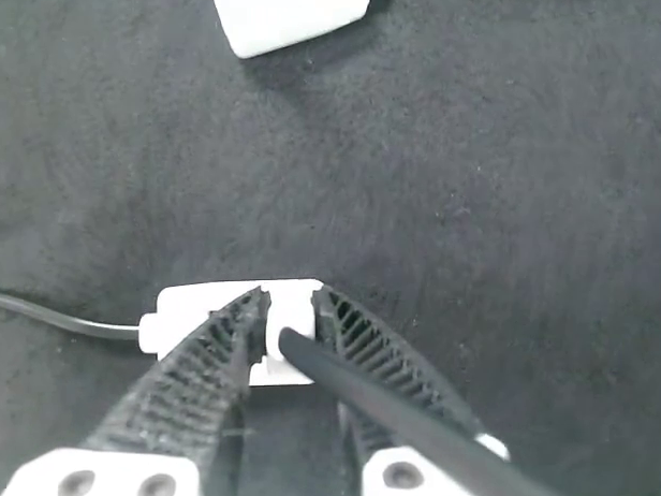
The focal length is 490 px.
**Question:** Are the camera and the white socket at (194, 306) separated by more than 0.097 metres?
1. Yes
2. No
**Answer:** 1.

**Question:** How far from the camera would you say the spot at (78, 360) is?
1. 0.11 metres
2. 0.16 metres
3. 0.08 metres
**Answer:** 2.

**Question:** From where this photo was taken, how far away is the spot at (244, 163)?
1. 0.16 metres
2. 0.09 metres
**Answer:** 1.

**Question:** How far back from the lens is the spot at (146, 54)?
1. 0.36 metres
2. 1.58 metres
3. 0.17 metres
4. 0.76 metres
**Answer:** 3.

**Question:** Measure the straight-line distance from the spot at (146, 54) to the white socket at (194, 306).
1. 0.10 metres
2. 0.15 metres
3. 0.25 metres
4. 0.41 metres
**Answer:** 1.

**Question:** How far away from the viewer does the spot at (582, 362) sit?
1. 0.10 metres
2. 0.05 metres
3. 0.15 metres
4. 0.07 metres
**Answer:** 3.

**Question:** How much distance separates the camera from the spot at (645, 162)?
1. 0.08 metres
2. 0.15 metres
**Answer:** 2.

